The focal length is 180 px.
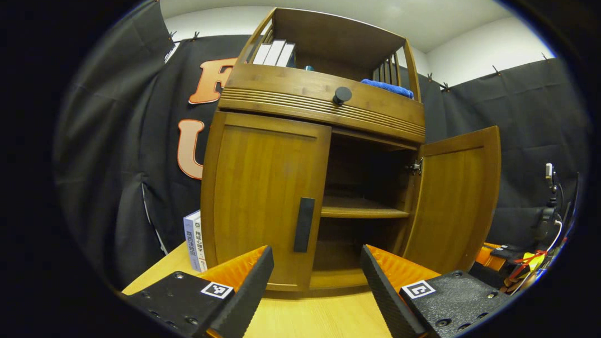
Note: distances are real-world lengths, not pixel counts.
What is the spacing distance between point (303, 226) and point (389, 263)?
25.5cm

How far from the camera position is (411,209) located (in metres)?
0.411

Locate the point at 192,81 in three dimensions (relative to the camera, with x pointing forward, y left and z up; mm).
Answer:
(711, 587, 504)

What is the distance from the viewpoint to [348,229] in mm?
759

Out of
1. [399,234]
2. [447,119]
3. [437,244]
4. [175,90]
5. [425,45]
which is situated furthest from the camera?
[425,45]

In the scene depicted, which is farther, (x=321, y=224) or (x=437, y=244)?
(x=321, y=224)

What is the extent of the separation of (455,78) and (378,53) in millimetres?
1426

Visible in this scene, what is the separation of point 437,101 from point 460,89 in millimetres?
228

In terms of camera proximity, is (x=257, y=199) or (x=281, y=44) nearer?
(x=257, y=199)

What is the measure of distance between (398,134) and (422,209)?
0.760 feet

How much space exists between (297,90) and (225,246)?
443 millimetres

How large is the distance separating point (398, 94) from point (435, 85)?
3.051 feet

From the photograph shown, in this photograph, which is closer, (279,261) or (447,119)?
(279,261)

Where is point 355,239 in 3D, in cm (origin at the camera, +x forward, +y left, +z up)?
(73.6, -24.3, -37.1)

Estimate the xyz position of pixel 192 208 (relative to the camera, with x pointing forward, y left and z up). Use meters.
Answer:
(0.778, 0.560, -0.230)

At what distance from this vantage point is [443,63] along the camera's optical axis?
48.38 inches

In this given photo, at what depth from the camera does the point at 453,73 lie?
1123 mm

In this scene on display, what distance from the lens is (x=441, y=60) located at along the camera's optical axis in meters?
1.249

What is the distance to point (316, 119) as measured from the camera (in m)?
0.377

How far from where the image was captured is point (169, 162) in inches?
29.33

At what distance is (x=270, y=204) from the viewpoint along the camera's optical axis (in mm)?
374

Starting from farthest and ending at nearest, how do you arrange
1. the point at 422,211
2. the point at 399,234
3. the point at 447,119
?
1. the point at 447,119
2. the point at 399,234
3. the point at 422,211

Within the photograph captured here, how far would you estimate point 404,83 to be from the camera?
2.760 feet
